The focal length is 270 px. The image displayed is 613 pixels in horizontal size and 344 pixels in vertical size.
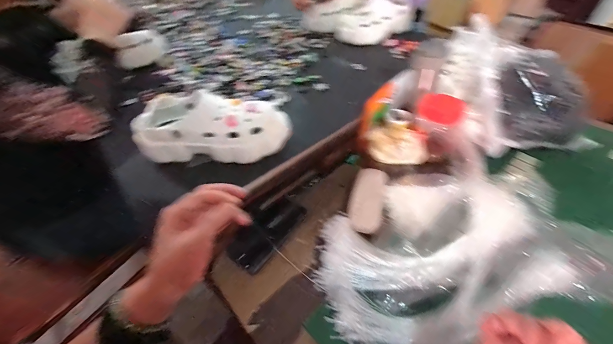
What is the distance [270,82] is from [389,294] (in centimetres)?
57.4

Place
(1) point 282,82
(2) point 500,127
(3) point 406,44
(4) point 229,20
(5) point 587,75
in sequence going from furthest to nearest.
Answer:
(5) point 587,75
(4) point 229,20
(3) point 406,44
(1) point 282,82
(2) point 500,127

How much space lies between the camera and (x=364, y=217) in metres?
0.515

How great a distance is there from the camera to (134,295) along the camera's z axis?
299mm

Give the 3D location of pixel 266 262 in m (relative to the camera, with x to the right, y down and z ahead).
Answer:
(-0.073, 0.164, 0.489)

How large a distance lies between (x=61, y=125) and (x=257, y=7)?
1037mm

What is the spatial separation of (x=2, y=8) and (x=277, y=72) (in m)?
0.955

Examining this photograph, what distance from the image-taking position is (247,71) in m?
0.745

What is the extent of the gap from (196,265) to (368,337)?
10.57 inches

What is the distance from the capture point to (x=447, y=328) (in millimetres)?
391

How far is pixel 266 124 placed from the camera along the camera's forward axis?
0.494 meters

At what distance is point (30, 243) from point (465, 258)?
1066 millimetres

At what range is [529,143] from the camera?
0.610 meters

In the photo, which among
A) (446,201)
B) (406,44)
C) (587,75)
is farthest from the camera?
(587,75)

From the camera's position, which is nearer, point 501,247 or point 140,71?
point 501,247

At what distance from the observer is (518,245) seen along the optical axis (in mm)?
466

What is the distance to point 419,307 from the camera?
0.416 meters

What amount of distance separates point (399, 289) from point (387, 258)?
0.169ft

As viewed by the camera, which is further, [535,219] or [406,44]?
[406,44]

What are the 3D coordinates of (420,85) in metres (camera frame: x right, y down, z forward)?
(0.270, -0.204, 0.636)

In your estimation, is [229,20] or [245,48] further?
[229,20]

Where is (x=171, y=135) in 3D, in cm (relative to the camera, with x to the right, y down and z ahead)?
(-23.6, -6.4, 47.4)

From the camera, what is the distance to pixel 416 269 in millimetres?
449
